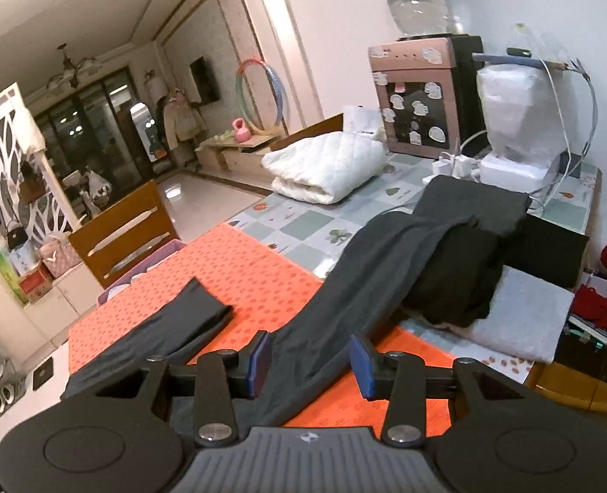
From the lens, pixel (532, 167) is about 53.0 centimetres away.
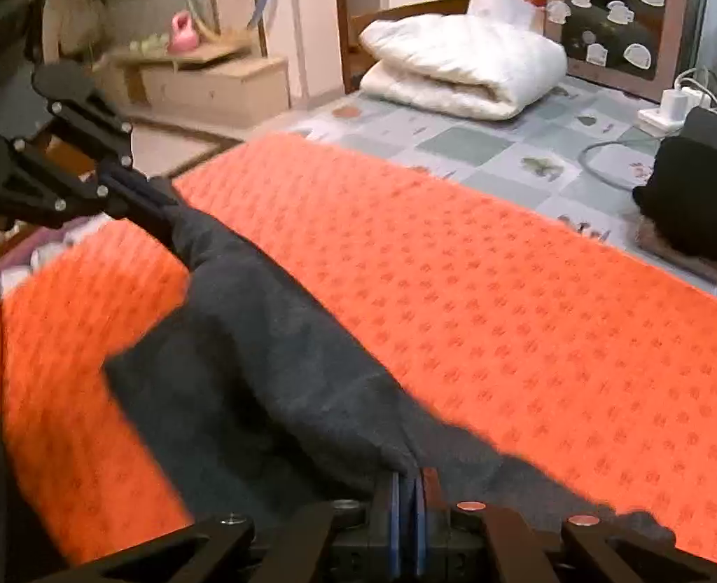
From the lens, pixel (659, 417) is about 30.8 centimetres away.
